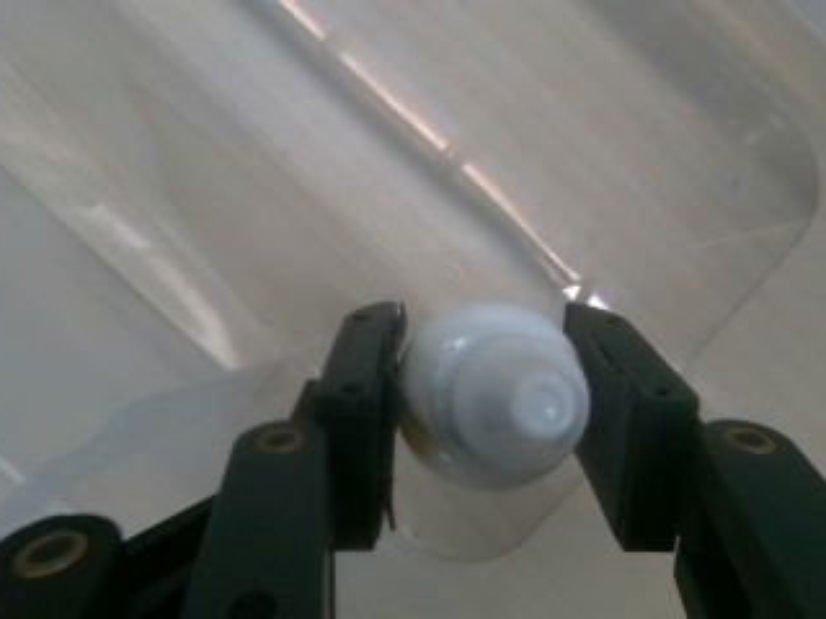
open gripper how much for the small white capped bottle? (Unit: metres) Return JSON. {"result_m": 0.028}
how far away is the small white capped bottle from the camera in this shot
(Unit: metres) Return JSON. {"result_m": 0.074}
